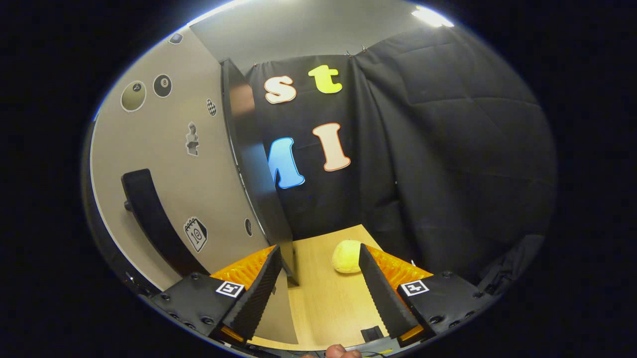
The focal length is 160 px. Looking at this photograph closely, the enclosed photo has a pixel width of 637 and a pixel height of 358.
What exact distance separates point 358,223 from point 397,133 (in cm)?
68.3

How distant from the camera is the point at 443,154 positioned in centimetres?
54.1

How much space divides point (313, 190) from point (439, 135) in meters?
0.753

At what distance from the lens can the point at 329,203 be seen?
95.5cm

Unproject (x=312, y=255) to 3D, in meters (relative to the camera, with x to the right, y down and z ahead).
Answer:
(-0.035, 0.422, 0.736)

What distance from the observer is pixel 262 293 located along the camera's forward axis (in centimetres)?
7.3

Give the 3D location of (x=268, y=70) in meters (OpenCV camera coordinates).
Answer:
(-0.342, -0.852, 0.768)

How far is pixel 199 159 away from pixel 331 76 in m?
1.027

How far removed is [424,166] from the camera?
2.108 ft

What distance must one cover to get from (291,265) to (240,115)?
60.6 cm

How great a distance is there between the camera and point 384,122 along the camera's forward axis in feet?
2.572

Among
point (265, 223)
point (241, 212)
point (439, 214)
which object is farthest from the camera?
point (439, 214)

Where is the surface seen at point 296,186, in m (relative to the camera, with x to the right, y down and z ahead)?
(-0.134, 0.025, 0.906)

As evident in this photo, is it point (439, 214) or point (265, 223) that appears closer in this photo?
point (265, 223)

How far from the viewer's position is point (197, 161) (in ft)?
0.627

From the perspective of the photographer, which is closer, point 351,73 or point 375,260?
point 375,260

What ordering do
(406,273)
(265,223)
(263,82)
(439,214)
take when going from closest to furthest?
1. (406,273)
2. (265,223)
3. (439,214)
4. (263,82)

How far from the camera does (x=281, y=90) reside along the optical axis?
80.8 cm

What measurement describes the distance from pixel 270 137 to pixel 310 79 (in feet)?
1.692

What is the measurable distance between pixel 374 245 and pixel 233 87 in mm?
928

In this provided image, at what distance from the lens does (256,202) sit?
0.392 m

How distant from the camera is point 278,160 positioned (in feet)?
2.791

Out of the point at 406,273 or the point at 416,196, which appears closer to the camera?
the point at 406,273
